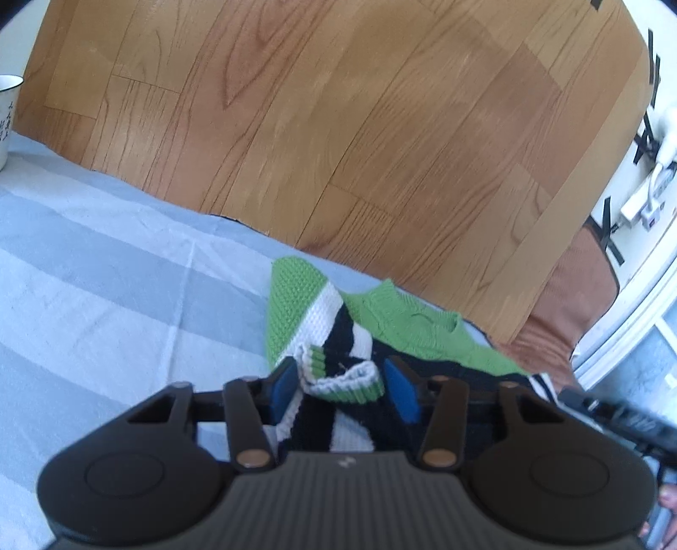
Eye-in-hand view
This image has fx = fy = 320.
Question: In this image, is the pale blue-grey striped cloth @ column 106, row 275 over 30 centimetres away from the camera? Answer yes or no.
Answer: No.

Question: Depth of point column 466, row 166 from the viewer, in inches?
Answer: 12.0 inches.

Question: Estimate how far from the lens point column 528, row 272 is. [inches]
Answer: 15.6 inches.

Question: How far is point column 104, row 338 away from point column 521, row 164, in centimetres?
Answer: 41.5 centimetres.

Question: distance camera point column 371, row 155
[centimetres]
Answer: 28.6 centimetres.

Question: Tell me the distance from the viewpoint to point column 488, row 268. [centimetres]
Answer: 38.9 centimetres.

